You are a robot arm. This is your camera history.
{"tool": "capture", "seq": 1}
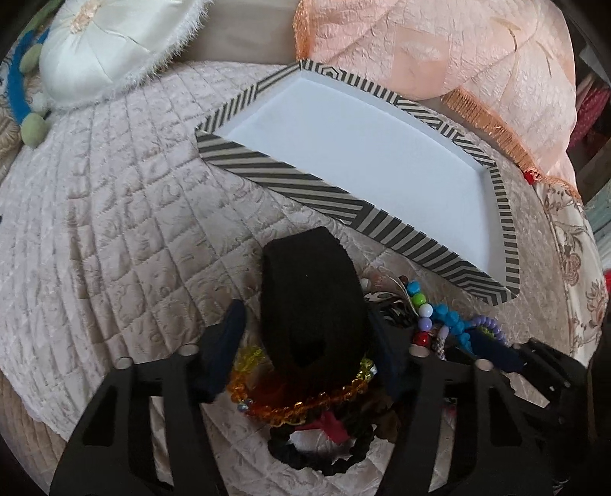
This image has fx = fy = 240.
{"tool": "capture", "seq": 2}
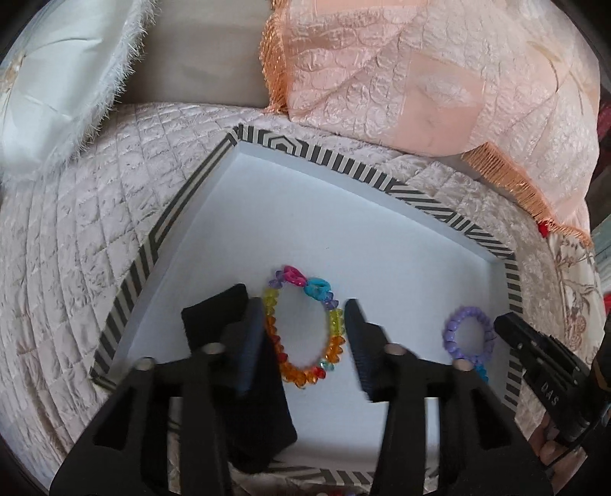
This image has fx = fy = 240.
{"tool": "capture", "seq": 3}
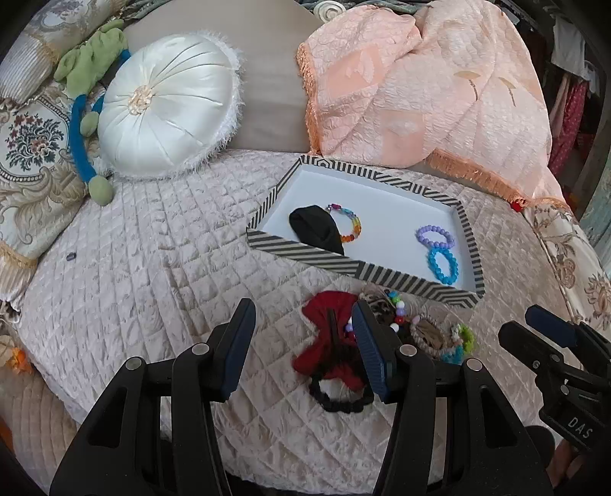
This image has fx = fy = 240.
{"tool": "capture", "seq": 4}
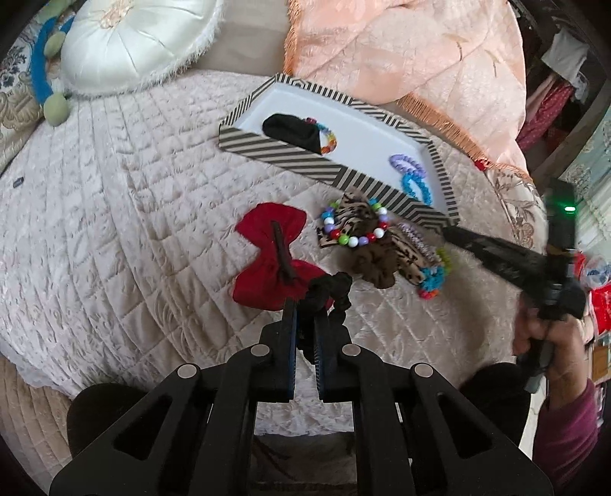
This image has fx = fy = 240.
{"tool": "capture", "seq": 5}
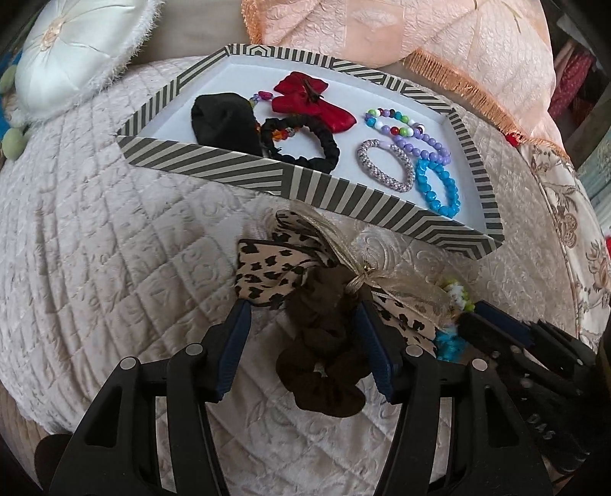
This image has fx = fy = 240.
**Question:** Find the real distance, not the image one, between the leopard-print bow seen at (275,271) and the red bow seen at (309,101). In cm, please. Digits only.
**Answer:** 16.7

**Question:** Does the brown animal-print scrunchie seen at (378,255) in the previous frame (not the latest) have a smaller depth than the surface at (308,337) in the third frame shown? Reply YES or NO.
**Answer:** YES

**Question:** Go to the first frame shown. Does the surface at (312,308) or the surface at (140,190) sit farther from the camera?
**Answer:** surface at (140,190)

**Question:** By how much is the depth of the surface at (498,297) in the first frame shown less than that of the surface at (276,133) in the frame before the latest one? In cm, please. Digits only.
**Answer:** 10.2

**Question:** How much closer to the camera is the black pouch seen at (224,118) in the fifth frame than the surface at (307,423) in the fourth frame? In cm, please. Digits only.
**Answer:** 5.5

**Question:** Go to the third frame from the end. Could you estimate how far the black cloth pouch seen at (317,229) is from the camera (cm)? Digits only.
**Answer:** 28.5

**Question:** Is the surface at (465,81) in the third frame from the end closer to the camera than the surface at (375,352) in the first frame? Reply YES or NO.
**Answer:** NO

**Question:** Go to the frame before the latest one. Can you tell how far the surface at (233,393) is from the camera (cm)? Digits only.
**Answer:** 5.4

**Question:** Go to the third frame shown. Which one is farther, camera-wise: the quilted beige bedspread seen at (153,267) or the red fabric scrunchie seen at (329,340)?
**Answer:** quilted beige bedspread

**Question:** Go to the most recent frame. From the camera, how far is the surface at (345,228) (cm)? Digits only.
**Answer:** 16.1

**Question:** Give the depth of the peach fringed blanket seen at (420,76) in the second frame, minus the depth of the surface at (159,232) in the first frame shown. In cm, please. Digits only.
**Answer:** 3.8

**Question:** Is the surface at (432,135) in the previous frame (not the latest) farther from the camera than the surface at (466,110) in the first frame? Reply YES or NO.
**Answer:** YES

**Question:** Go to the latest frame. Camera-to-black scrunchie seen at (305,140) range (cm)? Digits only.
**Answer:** 19.0

